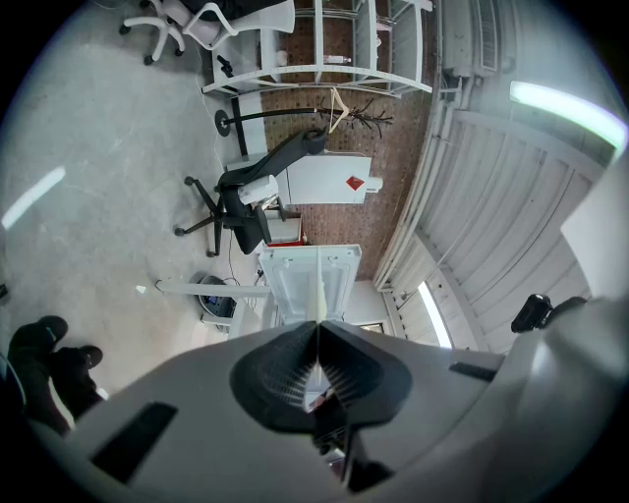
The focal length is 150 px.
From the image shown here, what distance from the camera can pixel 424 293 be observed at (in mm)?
1680

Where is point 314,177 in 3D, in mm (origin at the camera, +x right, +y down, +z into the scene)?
(-27, -663, 1300)

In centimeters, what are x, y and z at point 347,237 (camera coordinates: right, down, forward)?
(53.2, -18.8, 253.3)

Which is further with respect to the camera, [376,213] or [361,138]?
[376,213]

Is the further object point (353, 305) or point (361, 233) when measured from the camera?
point (353, 305)

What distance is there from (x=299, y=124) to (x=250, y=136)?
0.575 metres

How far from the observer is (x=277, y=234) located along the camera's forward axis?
6.103ft

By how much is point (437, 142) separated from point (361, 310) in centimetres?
319.6

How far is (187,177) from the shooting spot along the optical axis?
751mm

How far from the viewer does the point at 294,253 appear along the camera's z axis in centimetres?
31.0

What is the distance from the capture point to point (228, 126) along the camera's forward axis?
3.688ft

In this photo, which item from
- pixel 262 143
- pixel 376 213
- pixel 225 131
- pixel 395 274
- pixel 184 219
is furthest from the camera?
pixel 395 274

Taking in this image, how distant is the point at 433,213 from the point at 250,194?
2.421 m

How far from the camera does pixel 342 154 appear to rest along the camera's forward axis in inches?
47.31

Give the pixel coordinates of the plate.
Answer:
(321, 299)

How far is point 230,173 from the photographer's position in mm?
748

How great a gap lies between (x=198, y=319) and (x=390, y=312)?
329.2 centimetres

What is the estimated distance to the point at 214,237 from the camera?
1.002 meters
